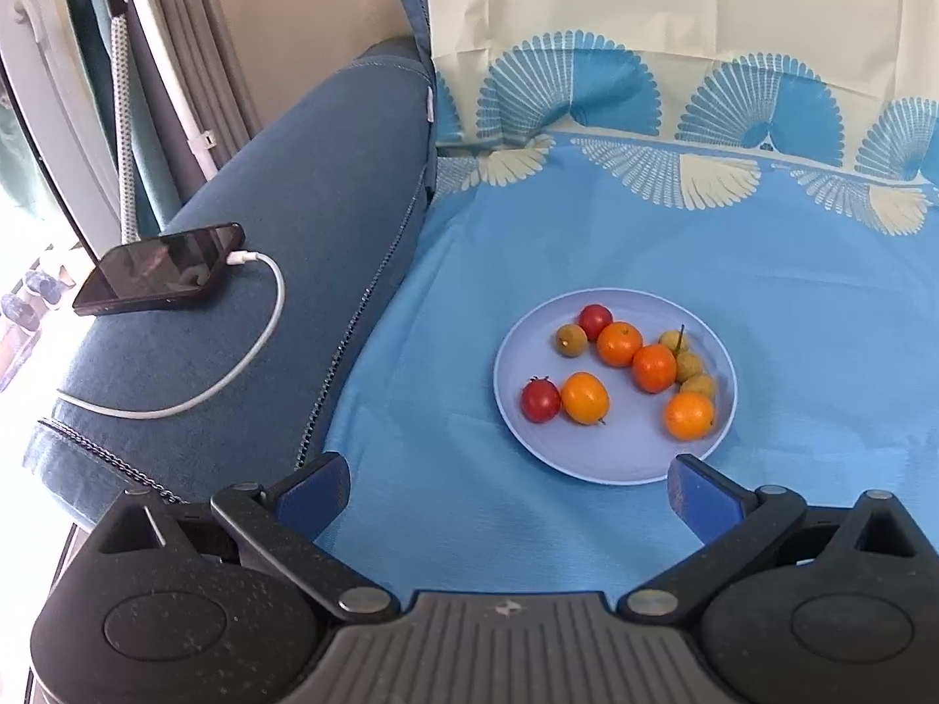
To blur out the part of the blue cloth seen at (878,352) for privacy, which half of the image should I blur, left or right? Answer: right
Seen from the reverse side of a transparent slide of this photo, which side of the orange seen at (688,412) is the red tomato seen at (538,400) on: right or left? Answer: right
If the orange seen at (688,412) is dragged toward the red tomato seen at (538,400), which side of the orange seen at (688,412) trails, left or right? Answer: right
